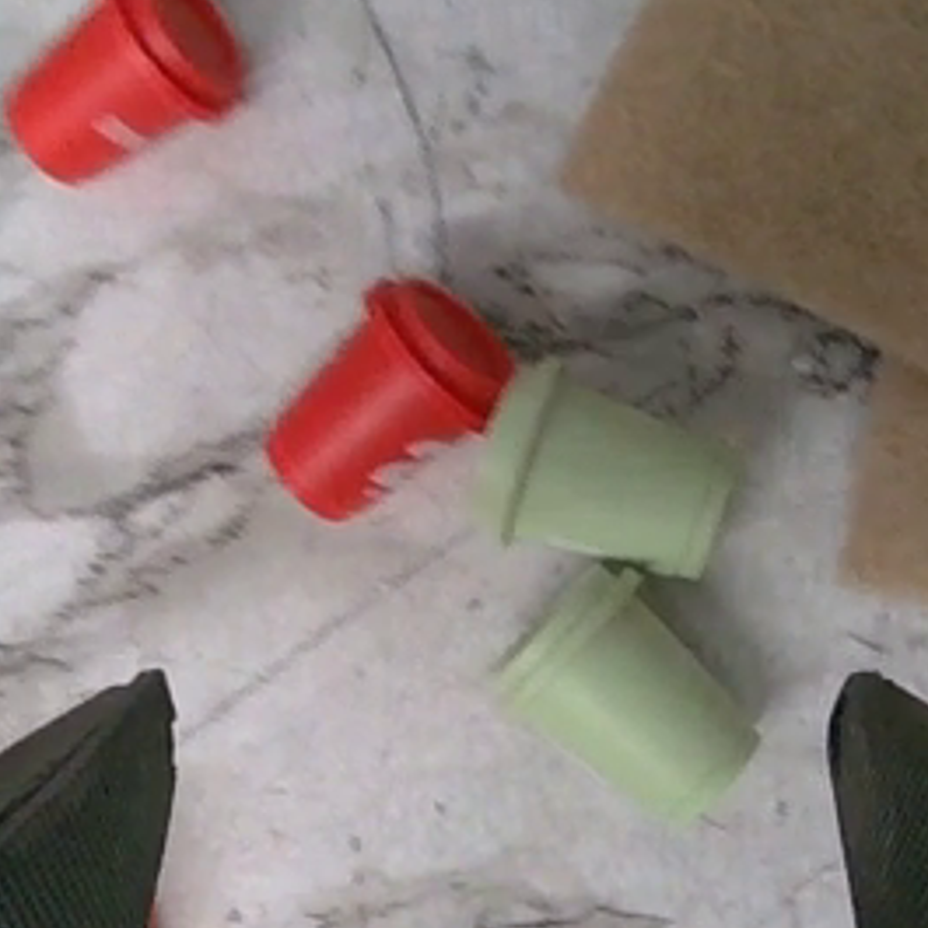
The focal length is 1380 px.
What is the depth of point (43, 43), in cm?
31.0
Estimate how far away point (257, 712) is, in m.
0.284
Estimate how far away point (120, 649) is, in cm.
29.3
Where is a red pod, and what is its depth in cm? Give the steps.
Position in the image: (418, 379)
Edges: (316, 513), (464, 305)
Apparent span = √((464 − 316)² + (513 − 305)²) = 255 px
True span ≈ 4.8 cm
Distance from the camera = focal length × true span / apparent span = 1380 × 4.8 / 255 = 26.0 cm
